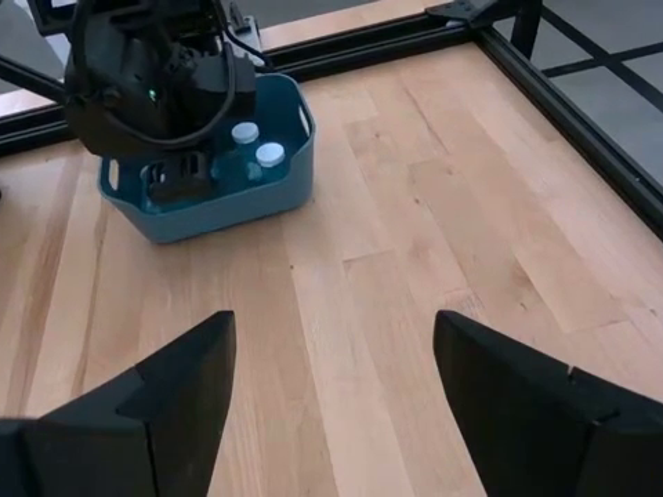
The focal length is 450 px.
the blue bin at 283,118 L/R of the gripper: left
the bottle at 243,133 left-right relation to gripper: left
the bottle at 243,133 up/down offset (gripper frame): up 1.0 centimeters
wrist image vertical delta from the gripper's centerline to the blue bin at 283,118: up 2.0 centimeters
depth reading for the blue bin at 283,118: 48.8 centimeters
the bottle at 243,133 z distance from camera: 44.1 centimeters
